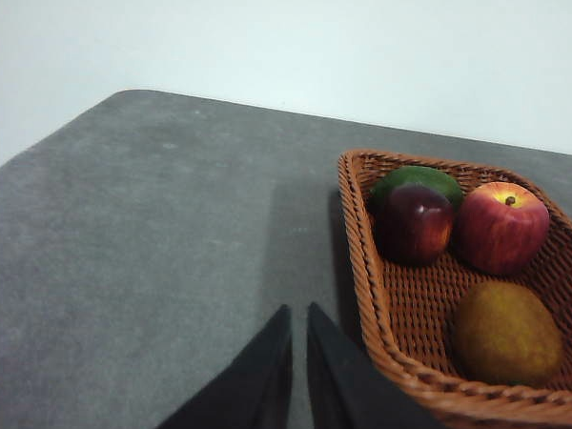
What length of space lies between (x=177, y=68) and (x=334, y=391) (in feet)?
2.227

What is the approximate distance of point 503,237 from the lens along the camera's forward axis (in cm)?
33.0

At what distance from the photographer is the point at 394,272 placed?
34.6cm

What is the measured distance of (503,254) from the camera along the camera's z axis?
1.102 ft

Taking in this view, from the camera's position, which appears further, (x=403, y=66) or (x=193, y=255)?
(x=403, y=66)

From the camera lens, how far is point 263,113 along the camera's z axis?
27.01 inches

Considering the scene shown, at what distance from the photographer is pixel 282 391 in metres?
0.102

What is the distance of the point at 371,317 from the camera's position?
22.5 cm

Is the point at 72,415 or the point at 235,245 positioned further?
the point at 235,245

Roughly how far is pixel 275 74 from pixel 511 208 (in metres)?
0.453

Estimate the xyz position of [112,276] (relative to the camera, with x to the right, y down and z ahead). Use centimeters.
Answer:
(-12.5, 4.5, 31.7)

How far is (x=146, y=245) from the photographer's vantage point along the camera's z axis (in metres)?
0.355

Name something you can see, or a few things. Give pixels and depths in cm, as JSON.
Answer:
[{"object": "red apple", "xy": [501, 226], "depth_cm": 32.8}, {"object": "basket", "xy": [369, 299], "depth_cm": 23.9}, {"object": "yellowish fruit", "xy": [507, 333], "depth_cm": 24.2}, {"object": "purple fruit", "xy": [416, 222], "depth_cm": 33.3}, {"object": "green fruit", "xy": [418, 178], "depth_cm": 38.7}]

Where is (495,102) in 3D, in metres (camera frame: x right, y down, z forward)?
(0.340, -0.182, 0.695)

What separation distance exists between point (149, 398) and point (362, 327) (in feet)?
0.398

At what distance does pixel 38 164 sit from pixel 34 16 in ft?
1.097

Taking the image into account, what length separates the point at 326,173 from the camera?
0.525m
